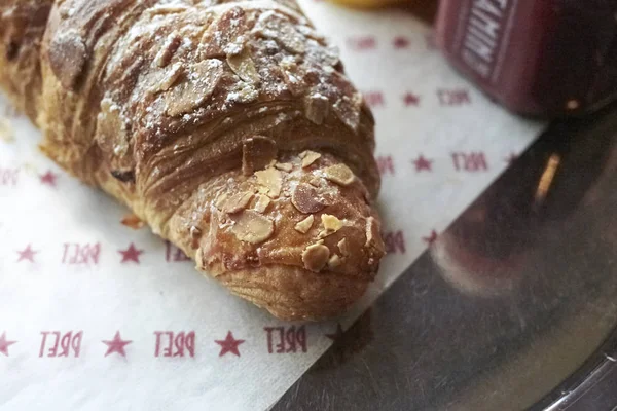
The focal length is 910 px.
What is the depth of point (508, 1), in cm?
27.1
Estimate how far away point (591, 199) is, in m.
0.269
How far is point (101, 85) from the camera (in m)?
0.247
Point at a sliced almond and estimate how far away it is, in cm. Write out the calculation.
Pixel: (194, 87)
Opposite edges: (168, 114), (220, 62)
Size in the image = sqrt((220 - 168)^2 + (114 - 62)^2) = 74 px
Actual size: about 1.9 cm
Distance from the camera = focal length * actual size / size in the image = 910 * 1.9 / 74 = 23.4 cm
